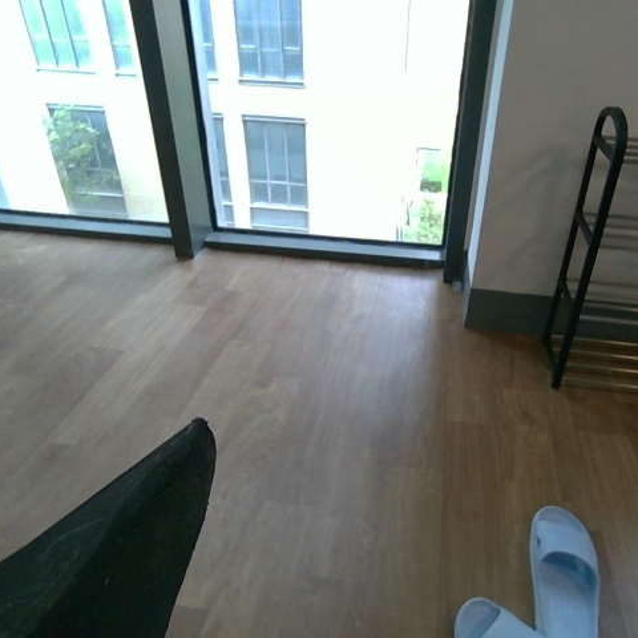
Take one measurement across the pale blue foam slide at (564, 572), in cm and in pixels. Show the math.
Actual size ≈ 8.3 cm
Opposite edges: (532, 575), (597, 570)
Apparent size = √((597 − 532)² + (575 − 570)²) = 65 px
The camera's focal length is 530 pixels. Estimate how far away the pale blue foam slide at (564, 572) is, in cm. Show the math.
Depth = focal length × actual size ÷ apparent size = 530 × 8.3 ÷ 65 = 67.7 cm
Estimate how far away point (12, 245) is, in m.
1.60
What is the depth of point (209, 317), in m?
1.25
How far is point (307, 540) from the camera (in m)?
0.74
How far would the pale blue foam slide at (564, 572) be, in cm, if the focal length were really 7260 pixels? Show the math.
Depth = focal length × actual size ÷ apparent size = 7260 × 8.3 ÷ 65 = 927.0 cm
